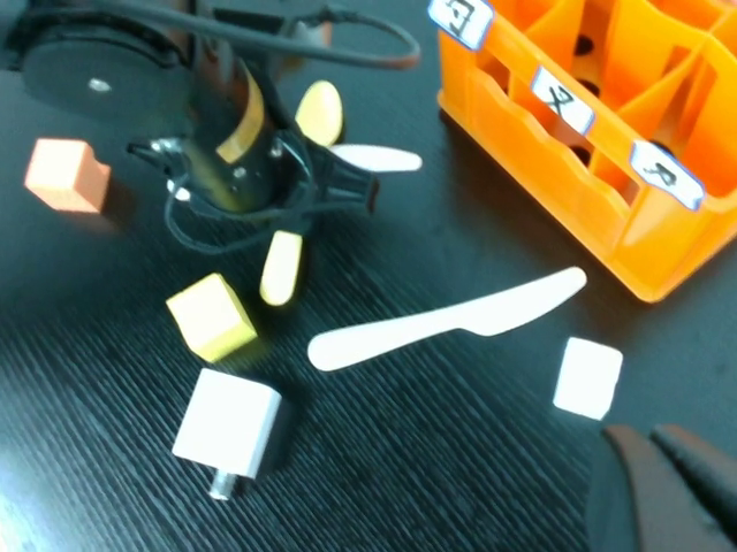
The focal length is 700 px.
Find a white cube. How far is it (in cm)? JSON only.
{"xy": [587, 375], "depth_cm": 39.9}
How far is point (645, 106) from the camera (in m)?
0.339
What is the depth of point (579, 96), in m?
0.326
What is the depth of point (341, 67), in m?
0.503
